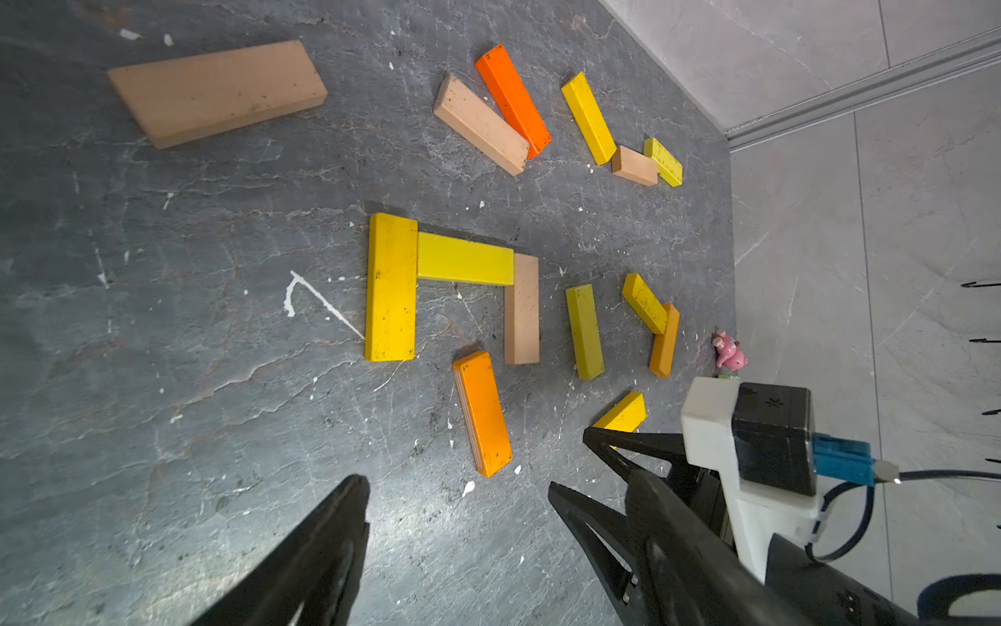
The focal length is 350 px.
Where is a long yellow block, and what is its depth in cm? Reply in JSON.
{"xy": [391, 311], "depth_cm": 22.6}
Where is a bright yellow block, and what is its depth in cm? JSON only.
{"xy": [578, 94], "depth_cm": 37.1}
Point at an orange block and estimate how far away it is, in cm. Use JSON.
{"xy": [495, 66], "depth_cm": 29.8}
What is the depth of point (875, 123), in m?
0.60
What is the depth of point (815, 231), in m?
0.65
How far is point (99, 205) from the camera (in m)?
0.16
